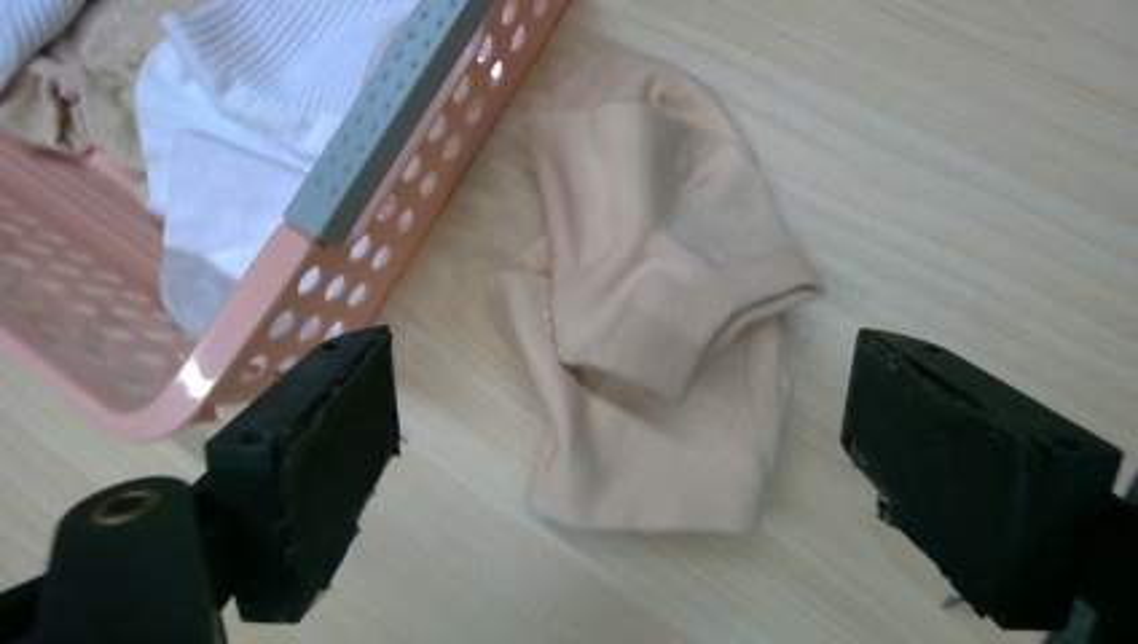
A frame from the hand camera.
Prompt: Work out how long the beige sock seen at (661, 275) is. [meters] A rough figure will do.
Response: 0.16

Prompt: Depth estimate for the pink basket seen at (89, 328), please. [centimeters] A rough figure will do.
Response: 17

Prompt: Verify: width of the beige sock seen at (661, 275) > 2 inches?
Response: Yes

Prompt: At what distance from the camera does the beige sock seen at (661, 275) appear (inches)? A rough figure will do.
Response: 7

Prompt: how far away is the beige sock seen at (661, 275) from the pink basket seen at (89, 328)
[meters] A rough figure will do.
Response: 0.17

